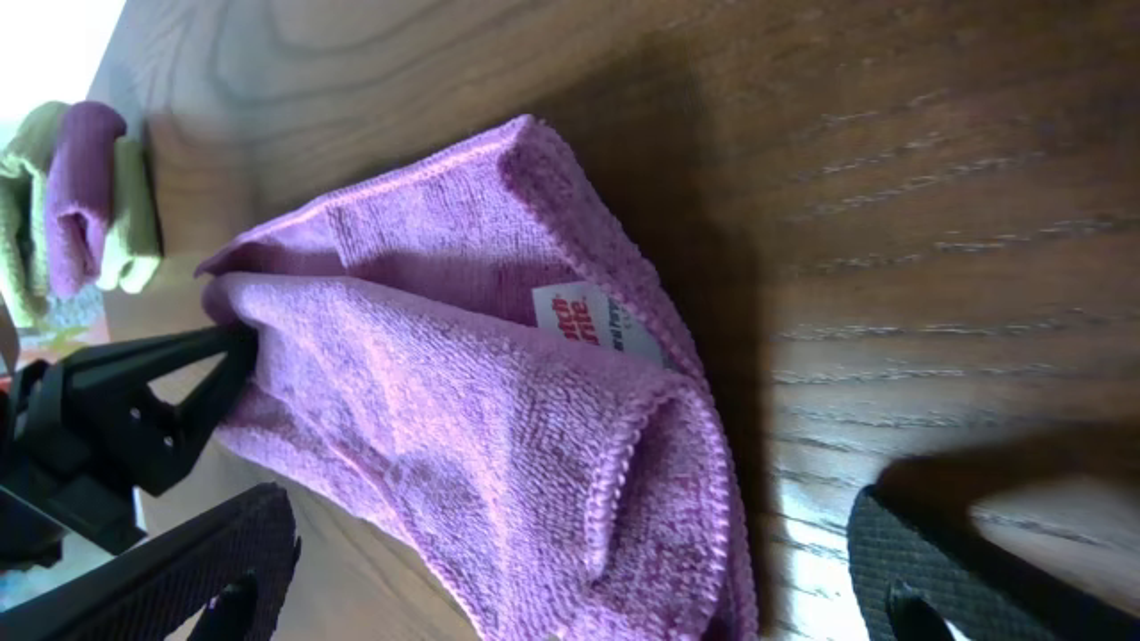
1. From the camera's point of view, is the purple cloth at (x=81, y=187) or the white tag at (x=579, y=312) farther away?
purple cloth
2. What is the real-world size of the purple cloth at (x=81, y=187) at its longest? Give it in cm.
16.5
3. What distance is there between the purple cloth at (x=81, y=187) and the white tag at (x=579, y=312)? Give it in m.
0.472
